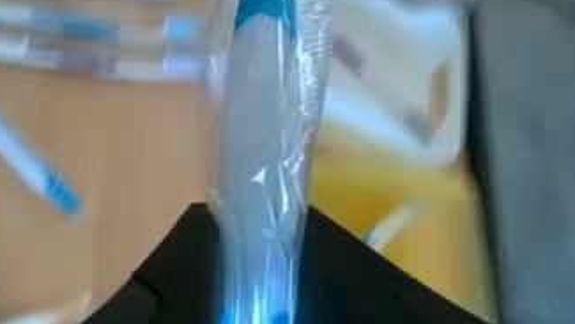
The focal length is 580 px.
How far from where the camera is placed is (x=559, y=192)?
102.12 inches

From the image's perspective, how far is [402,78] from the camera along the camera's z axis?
0.507m

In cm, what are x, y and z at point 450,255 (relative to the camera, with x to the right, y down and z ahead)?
(12.8, 7.4, 48.9)

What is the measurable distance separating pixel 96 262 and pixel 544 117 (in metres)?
2.618

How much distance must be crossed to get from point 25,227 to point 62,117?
0.229 ft

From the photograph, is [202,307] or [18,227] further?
[18,227]

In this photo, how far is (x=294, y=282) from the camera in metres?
0.094

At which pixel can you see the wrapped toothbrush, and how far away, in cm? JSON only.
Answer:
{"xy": [259, 137], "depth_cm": 8.8}

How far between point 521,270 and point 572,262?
38.4 cm

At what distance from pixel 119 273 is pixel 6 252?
69 mm

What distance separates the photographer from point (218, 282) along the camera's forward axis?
84 mm

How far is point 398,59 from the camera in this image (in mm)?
509

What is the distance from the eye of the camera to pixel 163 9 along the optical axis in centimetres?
39.3

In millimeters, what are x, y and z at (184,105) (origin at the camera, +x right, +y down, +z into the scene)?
(-72, -39, 394)

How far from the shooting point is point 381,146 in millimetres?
457

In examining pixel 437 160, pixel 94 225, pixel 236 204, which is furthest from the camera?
pixel 437 160

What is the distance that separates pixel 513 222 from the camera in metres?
2.314

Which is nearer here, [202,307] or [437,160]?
[202,307]
